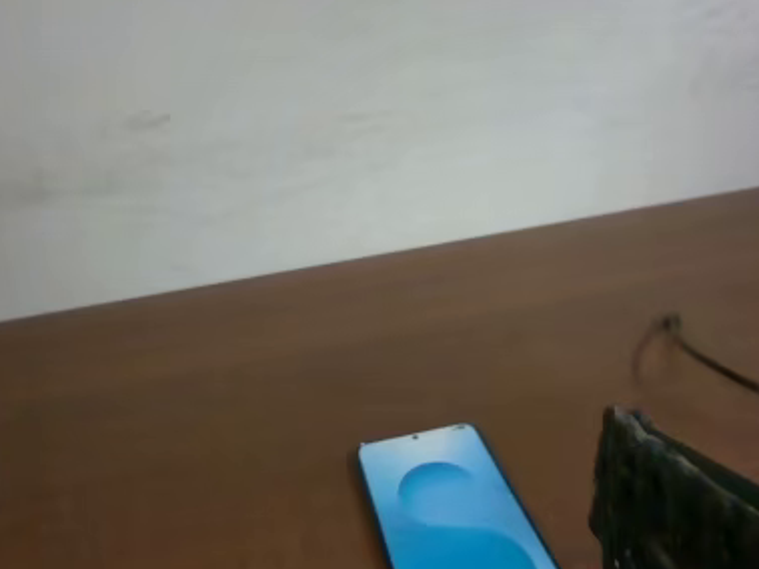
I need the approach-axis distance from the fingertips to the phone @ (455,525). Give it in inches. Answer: 6.2
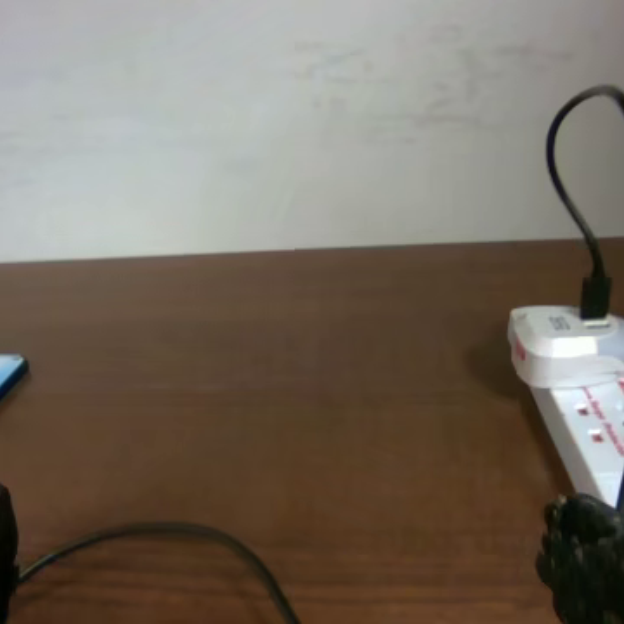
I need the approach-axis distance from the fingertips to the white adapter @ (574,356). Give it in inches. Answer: 8.8
